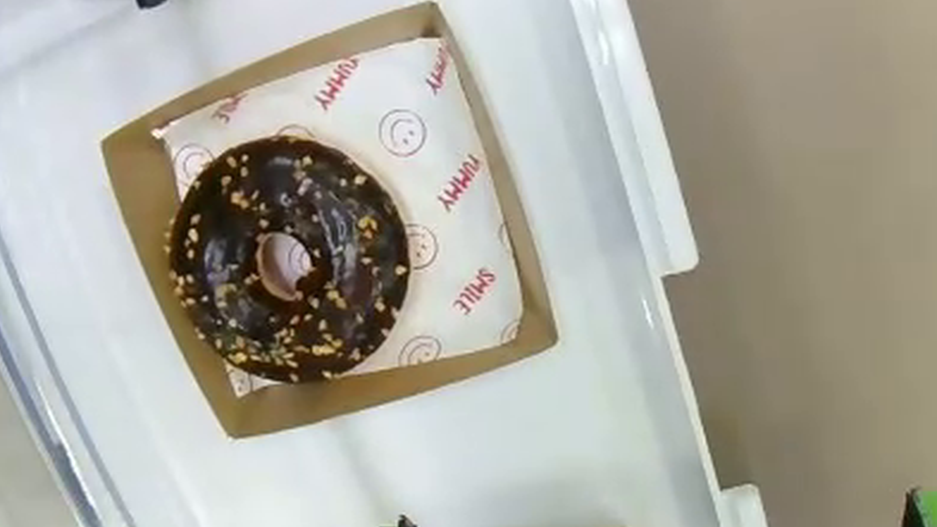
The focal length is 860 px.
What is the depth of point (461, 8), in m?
0.30
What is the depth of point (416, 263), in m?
0.33
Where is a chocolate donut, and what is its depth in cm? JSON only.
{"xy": [294, 189], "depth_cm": 29.7}
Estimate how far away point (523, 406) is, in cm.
35.0
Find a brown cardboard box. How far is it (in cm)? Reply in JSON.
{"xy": [137, 156], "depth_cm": 29.9}
